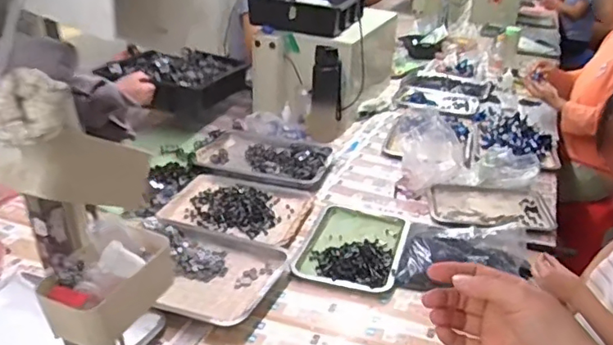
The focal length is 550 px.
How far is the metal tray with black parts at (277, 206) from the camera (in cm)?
130.3
